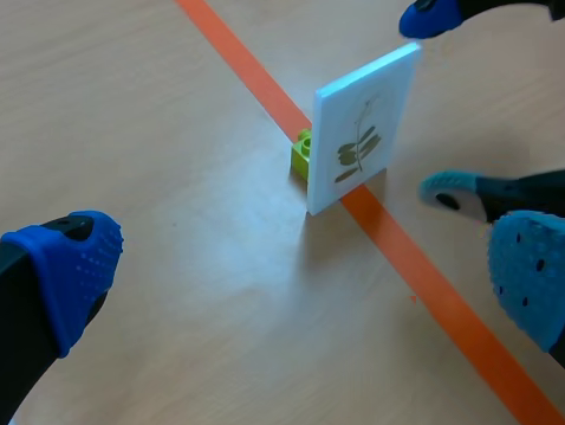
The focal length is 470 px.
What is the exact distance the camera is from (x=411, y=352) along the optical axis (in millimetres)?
232

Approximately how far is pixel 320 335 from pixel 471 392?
0.249ft

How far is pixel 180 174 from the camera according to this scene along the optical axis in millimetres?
276

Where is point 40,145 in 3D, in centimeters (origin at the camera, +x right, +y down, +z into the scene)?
(-15.0, -4.2, 28.3)

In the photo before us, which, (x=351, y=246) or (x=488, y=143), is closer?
(x=351, y=246)

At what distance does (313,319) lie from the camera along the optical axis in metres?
0.239

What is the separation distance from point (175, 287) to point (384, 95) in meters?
0.143

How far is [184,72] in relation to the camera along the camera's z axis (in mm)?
312

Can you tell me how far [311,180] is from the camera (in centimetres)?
23.9

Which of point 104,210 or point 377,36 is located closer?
point 104,210

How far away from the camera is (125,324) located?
235 mm

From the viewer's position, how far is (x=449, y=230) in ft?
0.863

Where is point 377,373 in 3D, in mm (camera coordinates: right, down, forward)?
(46, 78, 227)

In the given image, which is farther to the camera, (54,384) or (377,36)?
(377,36)

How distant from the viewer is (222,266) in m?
0.250

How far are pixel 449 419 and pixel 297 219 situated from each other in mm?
125

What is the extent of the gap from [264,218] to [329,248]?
4.0 cm

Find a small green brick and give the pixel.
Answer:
(302, 150)
